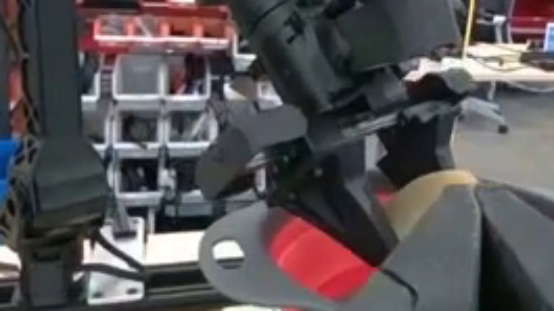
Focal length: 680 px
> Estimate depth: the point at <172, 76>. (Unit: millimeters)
2382 mm
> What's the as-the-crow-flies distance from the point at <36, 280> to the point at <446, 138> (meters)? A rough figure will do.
0.46 m
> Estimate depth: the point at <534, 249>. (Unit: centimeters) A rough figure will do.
8 cm
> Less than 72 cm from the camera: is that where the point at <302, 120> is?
yes
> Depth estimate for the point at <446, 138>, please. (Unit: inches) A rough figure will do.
15 in
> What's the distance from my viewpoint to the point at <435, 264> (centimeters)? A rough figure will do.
7 cm
